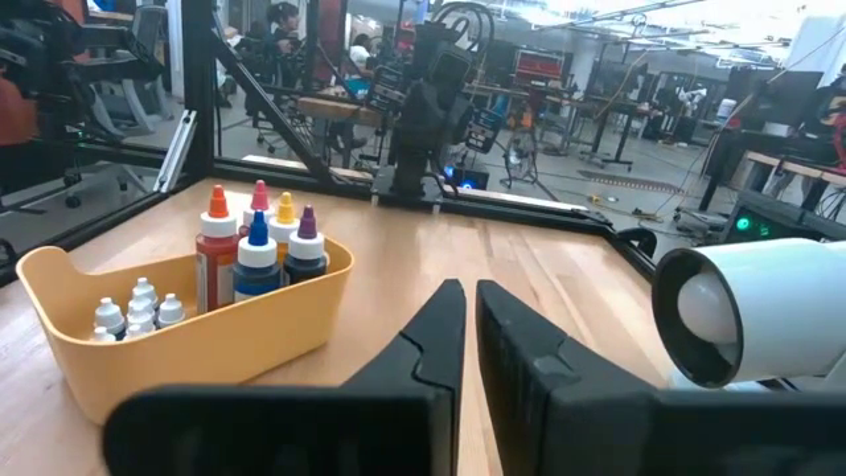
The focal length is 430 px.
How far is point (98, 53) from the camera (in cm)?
79.4
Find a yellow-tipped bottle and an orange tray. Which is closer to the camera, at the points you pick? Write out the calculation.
Yellow-tipped bottle: at (283, 225), depth ≈ 34.9 cm
Orange tray: at (230, 343), depth ≈ 28.4 cm
Depths: 28.4 < 34.9
Answer: orange tray
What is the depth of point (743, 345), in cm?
28.9
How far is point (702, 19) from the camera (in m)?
4.26
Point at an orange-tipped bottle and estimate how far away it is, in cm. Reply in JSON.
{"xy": [218, 237], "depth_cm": 32.3}
